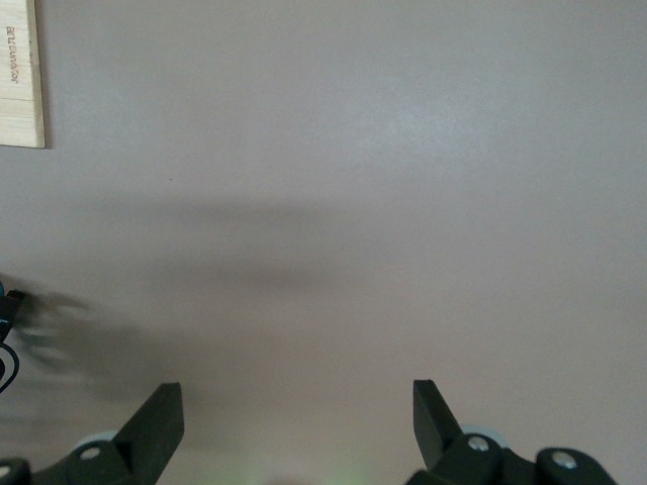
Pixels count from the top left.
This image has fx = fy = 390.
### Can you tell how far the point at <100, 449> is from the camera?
10.5 cm

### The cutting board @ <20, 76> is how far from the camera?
53.4 cm

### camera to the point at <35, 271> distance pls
60.5 cm

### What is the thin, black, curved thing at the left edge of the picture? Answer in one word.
Cable

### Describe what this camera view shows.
A mostly bare, pale grey surface fills the view, with soft shadows on its left side. A piece of light wood with reddish lettering pokes in at the top left corner, and part of a black object with a cable shows at the left edge. Two black gripper fingers reach in from the bottom.

